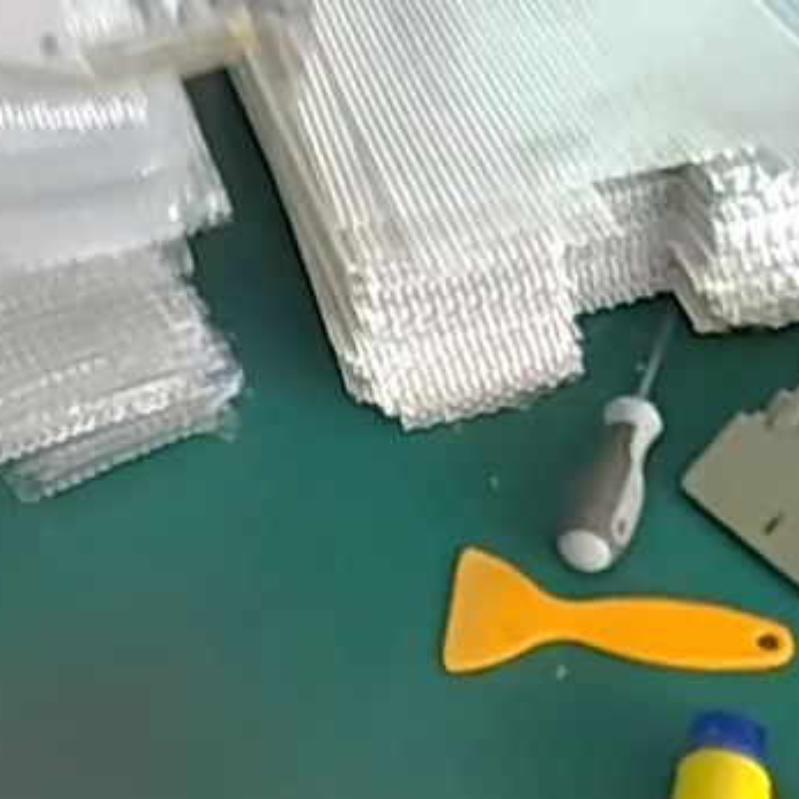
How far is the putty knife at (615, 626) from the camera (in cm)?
57.3
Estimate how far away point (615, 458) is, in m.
0.61
